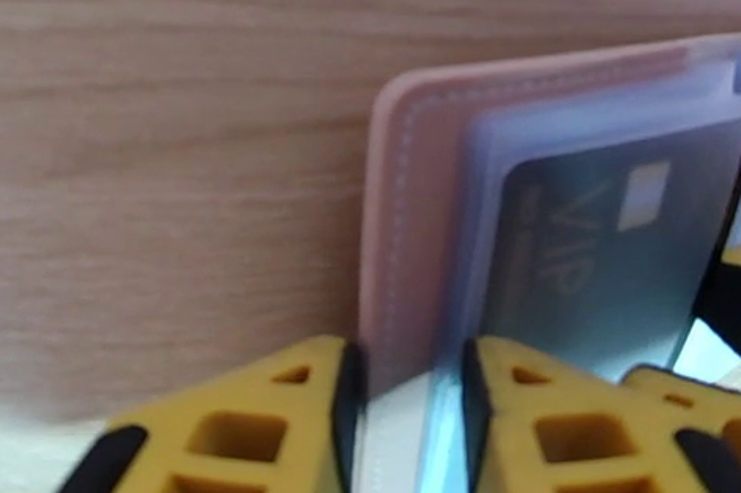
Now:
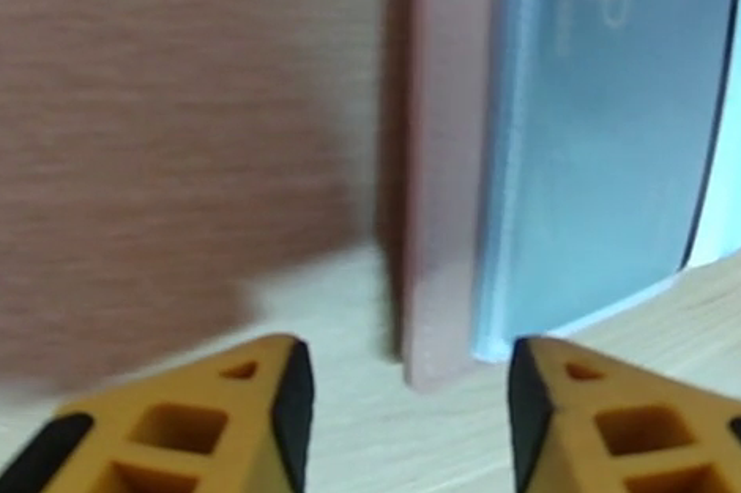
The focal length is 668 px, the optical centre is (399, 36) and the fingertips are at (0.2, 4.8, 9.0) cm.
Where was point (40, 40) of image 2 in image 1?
out of view
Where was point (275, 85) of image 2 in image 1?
[187, 328]
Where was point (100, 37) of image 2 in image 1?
[20, 292]
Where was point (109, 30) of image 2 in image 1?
[27, 287]
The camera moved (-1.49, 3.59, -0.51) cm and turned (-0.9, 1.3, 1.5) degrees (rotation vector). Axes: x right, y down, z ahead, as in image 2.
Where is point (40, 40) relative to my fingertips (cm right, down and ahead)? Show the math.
Same point in image 1: out of view, so can't triangulate
Depth: about 7.6 cm
Right of the camera: about -4.6 cm
Down from the camera: about 0.0 cm
Offset = (right, down, depth) - fingertips = (-4.6, 0.0, 7.6) - (0.2, 4.8, 9.0) = (-4.8, -4.8, -1.4) cm
Between the fingers? no
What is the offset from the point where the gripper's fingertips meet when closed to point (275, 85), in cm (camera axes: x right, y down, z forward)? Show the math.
Same point in image 1: (187, 328)
Lens distortion: too large to triangulate
Depth: about 9.3 cm
Right of the camera = (x - centre x) * depth / focal length = (275 - 399) * 9.3 / 668 = -1.7 cm
Down from the camera = (y - centre y) * depth / focal length = (85 - 36) * 9.3 / 668 = 0.7 cm
Offset = (right, down, depth) - fingertips = (-1.7, 0.7, 9.3) - (0.2, 4.8, 9.0) = (-1.9, -4.1, 0.3) cm
Between the fingers? no
